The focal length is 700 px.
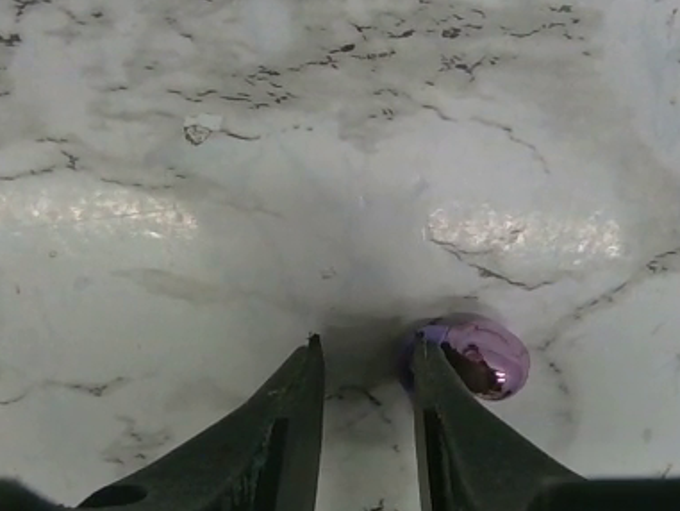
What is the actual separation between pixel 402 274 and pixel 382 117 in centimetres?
3.3

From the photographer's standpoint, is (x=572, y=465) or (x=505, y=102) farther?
(x=572, y=465)

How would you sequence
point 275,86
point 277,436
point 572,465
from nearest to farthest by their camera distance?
point 277,436 → point 275,86 → point 572,465

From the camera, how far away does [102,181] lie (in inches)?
5.42

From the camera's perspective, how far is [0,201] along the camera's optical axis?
13.8cm

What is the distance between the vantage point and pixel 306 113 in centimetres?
13.4

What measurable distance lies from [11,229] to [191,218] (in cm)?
3.5

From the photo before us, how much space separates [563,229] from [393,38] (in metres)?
0.052

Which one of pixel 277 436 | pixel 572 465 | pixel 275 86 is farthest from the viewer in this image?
pixel 572 465

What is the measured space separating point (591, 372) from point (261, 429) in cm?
8.9

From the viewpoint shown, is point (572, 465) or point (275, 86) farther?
point (572, 465)

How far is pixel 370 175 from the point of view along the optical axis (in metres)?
0.139

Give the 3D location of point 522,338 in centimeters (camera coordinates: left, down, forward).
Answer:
(-4.0, 1.8, 15.3)

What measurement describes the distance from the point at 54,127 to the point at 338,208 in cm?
5.5

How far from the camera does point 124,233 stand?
141mm

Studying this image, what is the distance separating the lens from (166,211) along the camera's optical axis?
0.140 meters

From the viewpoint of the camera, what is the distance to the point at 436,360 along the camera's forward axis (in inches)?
5.28

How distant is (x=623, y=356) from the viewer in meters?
0.155

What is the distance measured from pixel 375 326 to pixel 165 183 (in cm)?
5.2

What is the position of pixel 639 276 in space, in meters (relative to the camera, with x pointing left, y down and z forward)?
(-0.066, 0.004, 0.149)

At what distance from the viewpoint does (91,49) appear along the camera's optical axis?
0.129 metres

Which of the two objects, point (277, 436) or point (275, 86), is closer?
point (277, 436)

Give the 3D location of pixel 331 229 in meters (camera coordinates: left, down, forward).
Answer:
(0.002, -0.005, 0.142)
